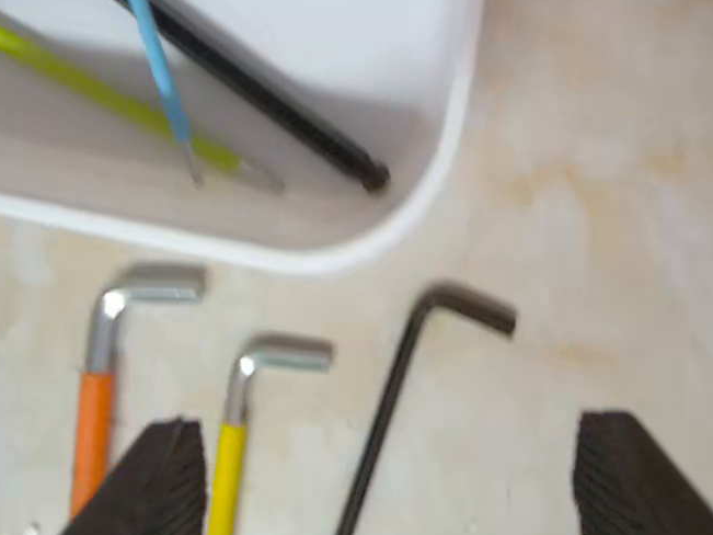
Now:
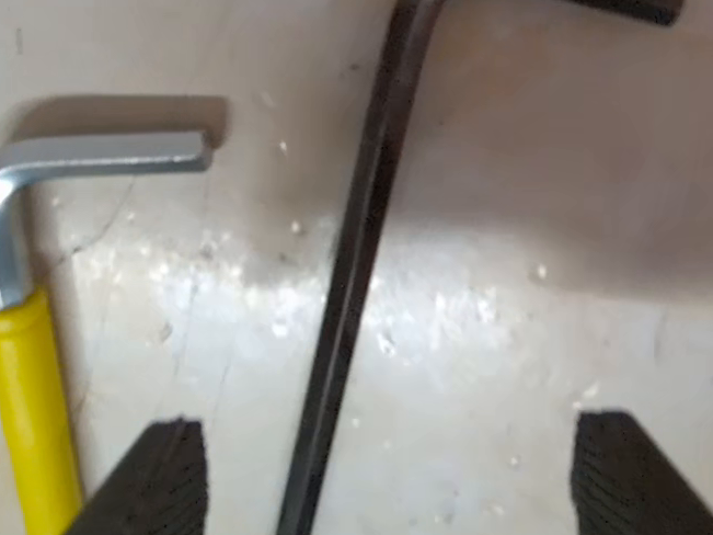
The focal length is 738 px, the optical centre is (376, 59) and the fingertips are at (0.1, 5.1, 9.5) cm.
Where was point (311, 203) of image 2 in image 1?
[365, 397]
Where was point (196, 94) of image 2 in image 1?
[325, 339]
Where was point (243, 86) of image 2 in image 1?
[344, 338]
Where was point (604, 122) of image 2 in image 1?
[486, 376]
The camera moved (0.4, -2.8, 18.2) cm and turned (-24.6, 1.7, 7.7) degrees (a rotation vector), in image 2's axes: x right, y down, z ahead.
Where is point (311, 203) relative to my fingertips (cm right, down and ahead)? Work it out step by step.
In image 1: (365, 397)
Lens distortion: small, but non-square pixels can throw off triangulation
Depth by eye ≈ 11.4 cm
Right of the camera = (x - centre x) × depth / focal length = (311 - 376) × 11.4 / 738 = -1.0 cm
Down from the camera = (y - centre y) × depth / focal length = (203 - 59) × 11.4 / 738 = 2.2 cm
From the fingertips = (right, down, depth) - fingertips = (-1.0, 2.2, 11.4) - (0.1, 5.1, 9.5) = (-1.1, -2.9, 1.9) cm
If I closed now, would that point be between the fingertips? no
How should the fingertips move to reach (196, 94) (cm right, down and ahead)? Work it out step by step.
In image 1: (325, 339)
Lens distortion: small, but non-square pixels can throw off triangulation
Depth by eye ≈ 11.0 cm
Right of the camera = (x - centre x) × depth / focal length = (196 - 376) × 11.0 / 738 = -2.7 cm
Down from the camera = (y - centre y) × depth / focal length = (94 - 59) × 11.0 / 738 = 0.5 cm
From the fingertips = (right, down, depth) - fingertips = (-2.7, 0.5, 11.0) - (0.1, 5.1, 9.5) = (-2.8, -4.6, 1.5) cm
If I closed now, would that point be between the fingertips? no
